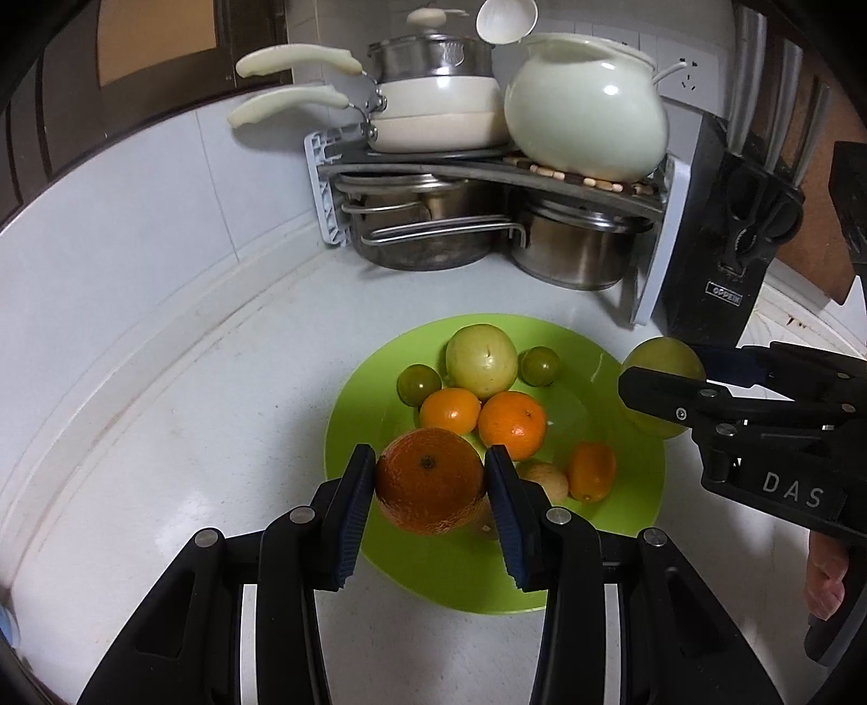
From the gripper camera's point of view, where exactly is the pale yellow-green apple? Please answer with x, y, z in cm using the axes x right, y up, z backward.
(3.2, 0.4, -20.4)
